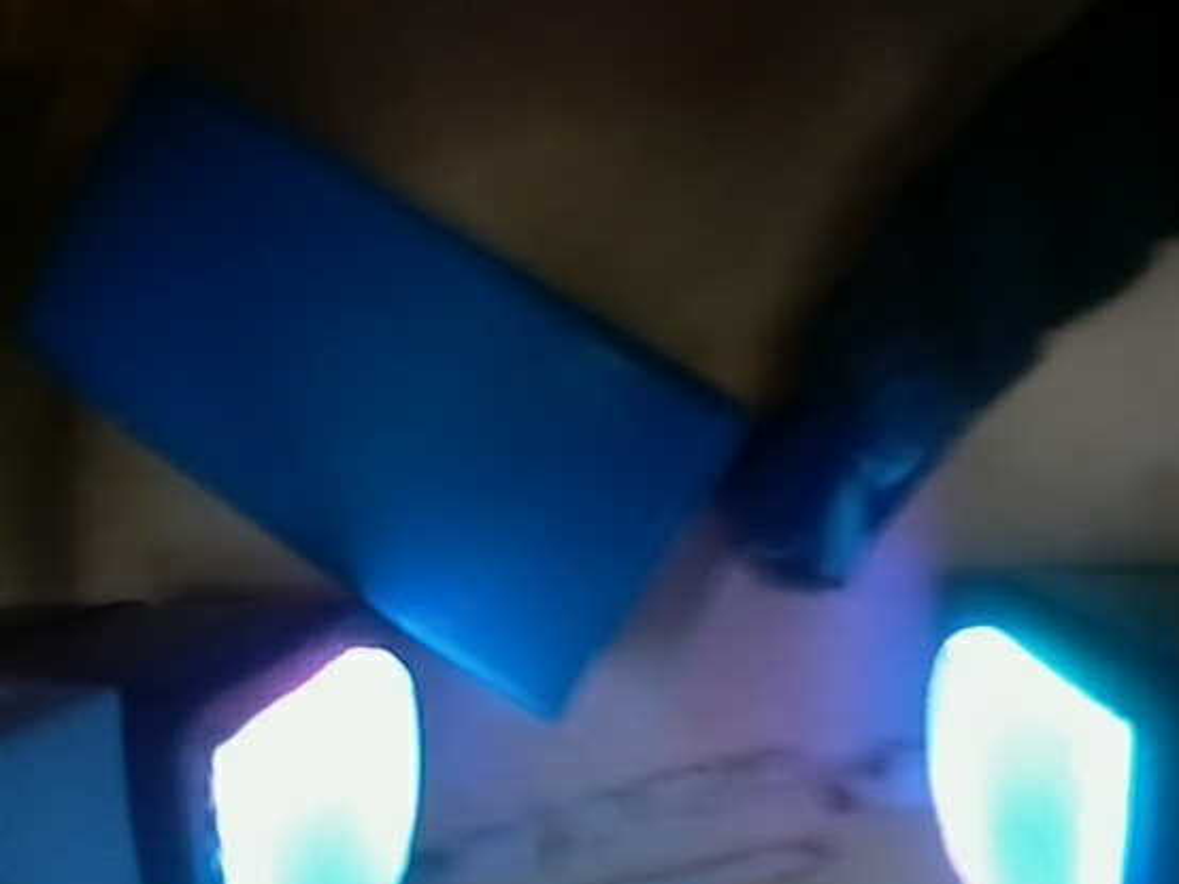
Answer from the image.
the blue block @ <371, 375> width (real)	37mm
